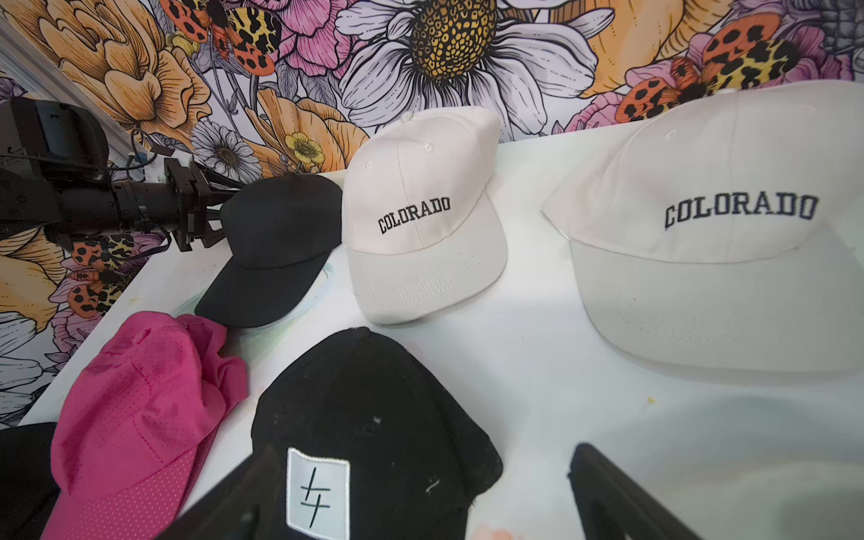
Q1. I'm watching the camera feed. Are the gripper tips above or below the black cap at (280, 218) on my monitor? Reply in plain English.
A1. In the photo, the gripper tips are below the black cap at (280, 218).

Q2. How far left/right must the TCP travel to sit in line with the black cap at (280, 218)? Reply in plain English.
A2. Roughly 7.4in left.

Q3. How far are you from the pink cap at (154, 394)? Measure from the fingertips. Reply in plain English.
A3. 12.0in.

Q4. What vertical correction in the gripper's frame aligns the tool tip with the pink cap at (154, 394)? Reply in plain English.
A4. Go 4.6in down.

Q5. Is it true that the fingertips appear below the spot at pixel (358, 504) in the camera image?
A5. No.

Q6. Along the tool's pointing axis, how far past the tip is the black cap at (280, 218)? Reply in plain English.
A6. Around 12.4in forward.

